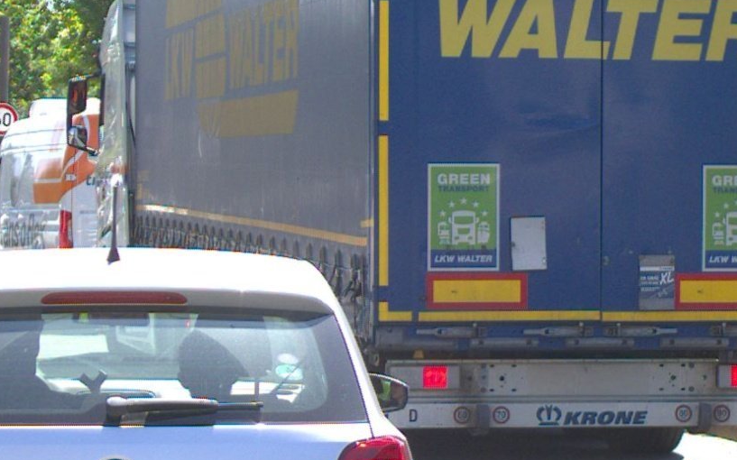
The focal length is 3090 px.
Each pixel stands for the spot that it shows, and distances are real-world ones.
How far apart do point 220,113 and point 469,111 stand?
29.2 ft

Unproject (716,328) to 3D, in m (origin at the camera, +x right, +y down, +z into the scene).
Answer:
(1.92, 0.54, 17.11)

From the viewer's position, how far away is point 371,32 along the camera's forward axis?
17.9 metres

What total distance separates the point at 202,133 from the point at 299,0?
6096 mm

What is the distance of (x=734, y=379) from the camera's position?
17.4 m

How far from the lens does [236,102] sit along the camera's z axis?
80.4 ft

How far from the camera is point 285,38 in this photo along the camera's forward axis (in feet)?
70.7

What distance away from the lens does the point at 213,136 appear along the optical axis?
1026 inches

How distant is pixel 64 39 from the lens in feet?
203

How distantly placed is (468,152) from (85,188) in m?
22.3

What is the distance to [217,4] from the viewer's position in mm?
25777

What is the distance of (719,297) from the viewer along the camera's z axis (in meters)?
17.1

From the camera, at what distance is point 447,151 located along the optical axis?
16.9 meters

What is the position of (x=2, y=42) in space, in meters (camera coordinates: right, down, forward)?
(-7.11, -3.61, 59.90)

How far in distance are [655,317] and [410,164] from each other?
1595 millimetres

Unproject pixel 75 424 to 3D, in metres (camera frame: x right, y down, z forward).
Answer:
(-0.81, 0.54, 8.56)

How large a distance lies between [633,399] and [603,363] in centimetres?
321
